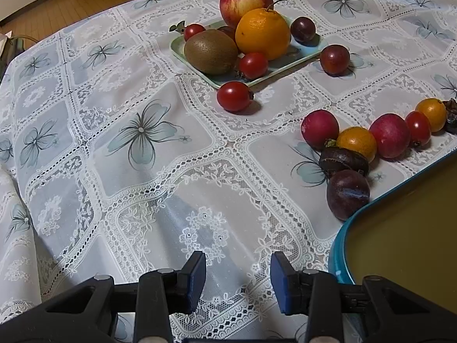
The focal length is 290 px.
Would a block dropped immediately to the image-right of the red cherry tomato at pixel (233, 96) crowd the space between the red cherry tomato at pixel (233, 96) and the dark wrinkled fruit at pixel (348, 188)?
yes

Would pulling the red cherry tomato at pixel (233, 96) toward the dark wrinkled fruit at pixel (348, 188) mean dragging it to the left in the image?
no

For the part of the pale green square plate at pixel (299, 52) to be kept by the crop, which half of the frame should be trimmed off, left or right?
left

